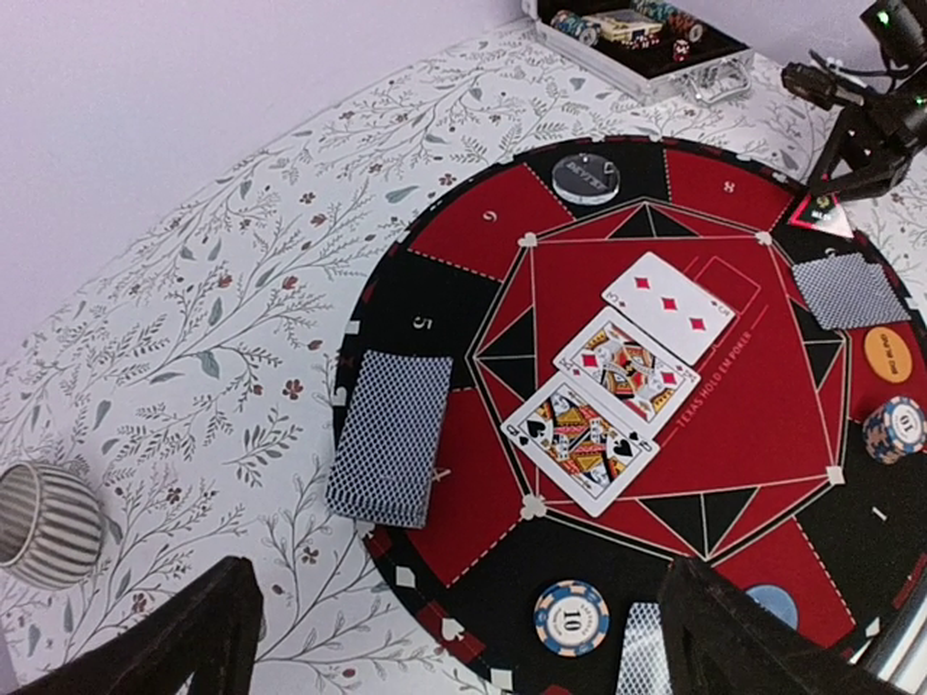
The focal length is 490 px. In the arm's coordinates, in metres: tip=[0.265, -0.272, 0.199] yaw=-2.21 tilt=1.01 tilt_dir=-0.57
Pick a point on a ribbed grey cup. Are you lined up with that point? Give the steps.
Ribbed grey cup: at (49, 513)
Where the gripper would land if lowered straight down: (502, 606)
Offset right in the picture ≈ -0.308 m
Offset up in the picture ≈ 0.025 m
Picture right, in the arm's axes = (cos(yaw), sin(yaw)) = (cos(-2.21), sin(-2.21)) = (-0.597, -0.803)
Picture up, in the arm's axes = (-sin(yaw), cos(yaw)) = (0.803, -0.597)
Move = offset right · picture right + offset up · picture up = -0.308 · (-0.597, -0.803) + 0.025 · (0.803, -0.597) = (0.204, 0.232) m
Target = tip + move = (0.265, -0.272) + (0.204, 0.232) = (0.469, -0.040) m
Distance to move = √(0.204² + 0.232²) = 0.309 m
Lined up (within 0.02 m)? 0.309 ≥ 0.02, so no
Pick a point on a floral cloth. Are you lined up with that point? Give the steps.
Floral cloth: at (175, 384)
Where the gripper would land if lowered straight down: (502, 606)
Offset right in the picture ≈ -0.267 m
Offset up in the picture ≈ 0.162 m
Picture right, in the arm's axes = (cos(yaw), sin(yaw)) = (cos(-2.21), sin(-2.21)) = (-0.597, -0.803)
Picture up, in the arm's axes = (-sin(yaw), cos(yaw)) = (0.803, -0.597)
Move = offset right · picture right + offset up · picture up = -0.267 · (-0.597, -0.803) + 0.162 · (0.803, -0.597) = (0.289, 0.118) m
Target = tip + move = (0.265, -0.272) + (0.289, 0.118) = (0.554, -0.154) m
Distance to move = √(0.289² + 0.118²) = 0.312 m
Lined up (within 0.02 m)? 0.312 ≥ 0.02, so no
